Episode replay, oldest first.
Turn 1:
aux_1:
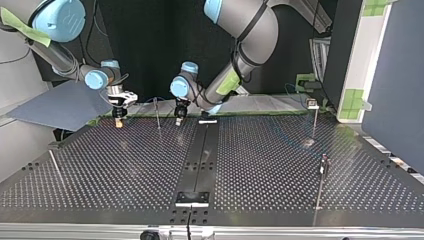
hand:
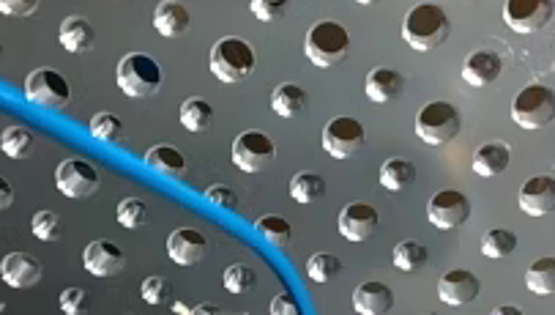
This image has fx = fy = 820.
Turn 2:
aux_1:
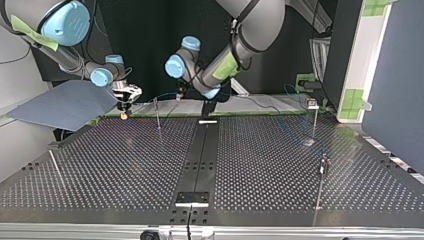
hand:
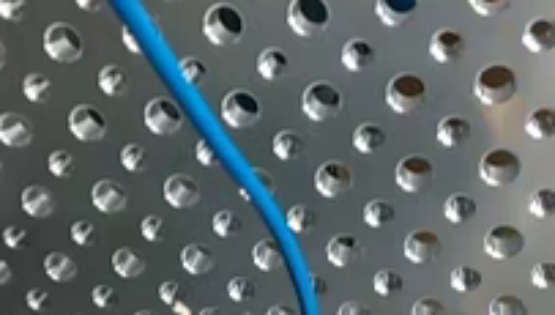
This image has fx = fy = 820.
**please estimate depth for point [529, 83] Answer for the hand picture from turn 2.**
It's 185 mm away.

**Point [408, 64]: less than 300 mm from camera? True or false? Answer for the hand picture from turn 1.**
true

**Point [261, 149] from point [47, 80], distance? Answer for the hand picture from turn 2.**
approx 55 mm

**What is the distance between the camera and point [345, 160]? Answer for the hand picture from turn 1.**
179 mm, roughly.

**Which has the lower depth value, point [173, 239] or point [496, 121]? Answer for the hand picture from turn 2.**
That's point [496, 121].

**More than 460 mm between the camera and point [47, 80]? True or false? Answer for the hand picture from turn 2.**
false

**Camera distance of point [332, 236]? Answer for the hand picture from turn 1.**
The depth is 185 mm.

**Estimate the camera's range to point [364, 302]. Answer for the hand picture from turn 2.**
Estimated at 215 mm.

